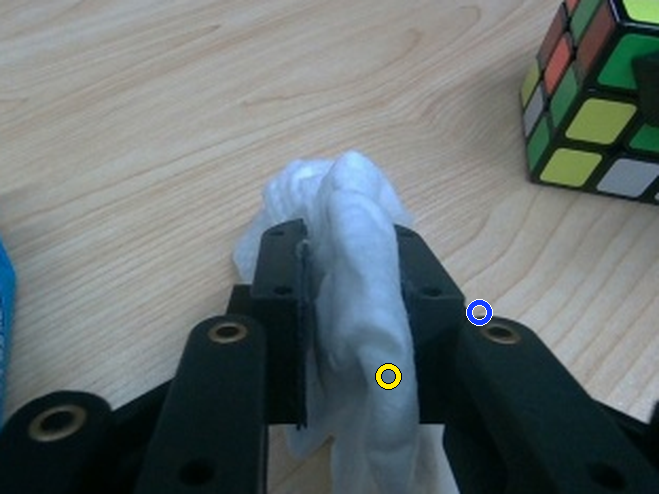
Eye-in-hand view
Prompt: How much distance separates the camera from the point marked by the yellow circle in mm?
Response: 68 mm.

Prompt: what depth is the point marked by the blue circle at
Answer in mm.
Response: 134 mm.

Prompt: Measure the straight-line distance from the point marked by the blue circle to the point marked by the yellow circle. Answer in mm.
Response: 73 mm.

